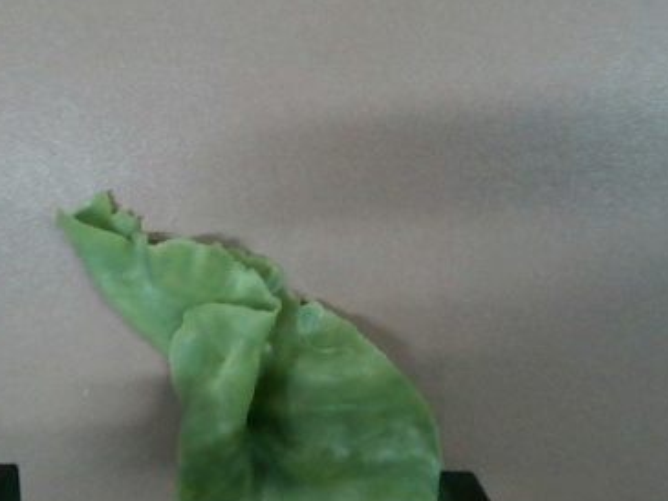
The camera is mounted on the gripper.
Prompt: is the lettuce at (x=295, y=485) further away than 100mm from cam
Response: Yes.

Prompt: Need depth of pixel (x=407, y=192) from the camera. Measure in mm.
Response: 212mm.

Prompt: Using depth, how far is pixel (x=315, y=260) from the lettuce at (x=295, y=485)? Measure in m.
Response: 0.065m.

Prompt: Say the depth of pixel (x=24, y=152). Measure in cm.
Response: 20.2cm.

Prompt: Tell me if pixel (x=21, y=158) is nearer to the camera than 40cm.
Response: Yes.

